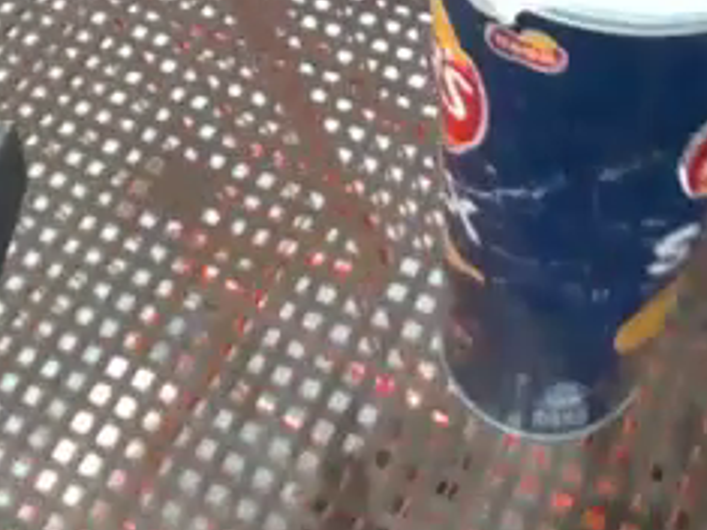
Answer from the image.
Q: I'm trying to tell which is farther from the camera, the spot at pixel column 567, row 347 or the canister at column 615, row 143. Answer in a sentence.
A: Of the spot at pixel column 567, row 347 and the canister at column 615, row 143, the one with the larger depth is the spot at pixel column 567, row 347.
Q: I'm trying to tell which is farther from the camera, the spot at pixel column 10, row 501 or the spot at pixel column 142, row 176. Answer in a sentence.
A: Of the spot at pixel column 10, row 501 and the spot at pixel column 142, row 176, the one with the larger depth is the spot at pixel column 142, row 176.
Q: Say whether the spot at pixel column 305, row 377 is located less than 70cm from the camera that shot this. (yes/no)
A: yes
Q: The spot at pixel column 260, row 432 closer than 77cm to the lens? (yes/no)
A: yes
